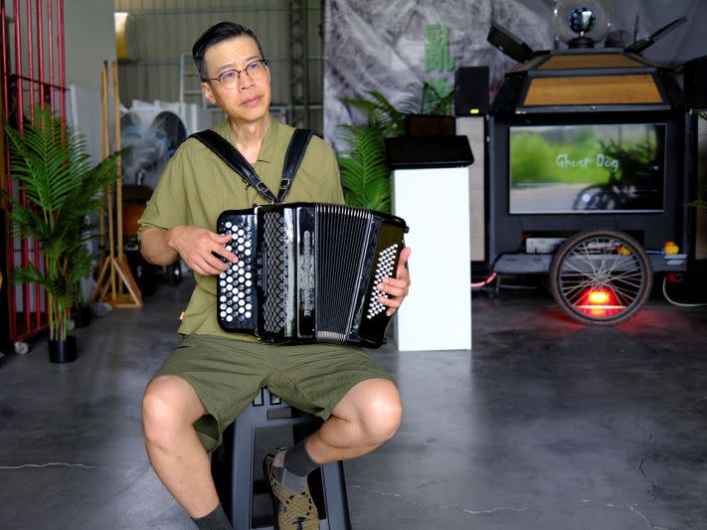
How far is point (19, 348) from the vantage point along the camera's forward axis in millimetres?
4640

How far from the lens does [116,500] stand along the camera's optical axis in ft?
8.72

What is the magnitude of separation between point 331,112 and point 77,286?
10.7ft

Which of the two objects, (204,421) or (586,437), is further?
(586,437)

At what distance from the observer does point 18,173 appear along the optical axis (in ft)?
15.7

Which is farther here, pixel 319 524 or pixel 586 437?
pixel 586 437

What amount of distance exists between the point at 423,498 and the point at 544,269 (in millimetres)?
3053

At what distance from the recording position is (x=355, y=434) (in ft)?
6.76

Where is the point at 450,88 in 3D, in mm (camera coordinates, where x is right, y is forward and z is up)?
(833, 7354, 1505)

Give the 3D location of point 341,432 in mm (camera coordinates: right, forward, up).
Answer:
(-29, 2070, -403)

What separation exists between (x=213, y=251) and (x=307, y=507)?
71 centimetres

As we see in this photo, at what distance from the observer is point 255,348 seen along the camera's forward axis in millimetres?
2228

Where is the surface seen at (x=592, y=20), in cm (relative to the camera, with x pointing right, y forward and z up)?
(156, 565, 160)

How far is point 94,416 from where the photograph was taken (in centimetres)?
355

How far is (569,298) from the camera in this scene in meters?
5.73

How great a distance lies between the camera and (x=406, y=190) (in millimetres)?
4538

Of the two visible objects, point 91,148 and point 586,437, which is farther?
point 91,148

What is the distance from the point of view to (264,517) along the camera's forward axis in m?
2.54

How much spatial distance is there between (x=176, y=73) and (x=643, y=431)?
13.5 meters

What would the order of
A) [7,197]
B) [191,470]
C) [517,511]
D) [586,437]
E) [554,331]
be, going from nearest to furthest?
[191,470] → [517,511] → [586,437] → [7,197] → [554,331]

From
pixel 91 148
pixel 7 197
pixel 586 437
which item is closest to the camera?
pixel 586 437

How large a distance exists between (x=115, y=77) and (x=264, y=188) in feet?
14.3

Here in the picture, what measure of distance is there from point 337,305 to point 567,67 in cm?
386
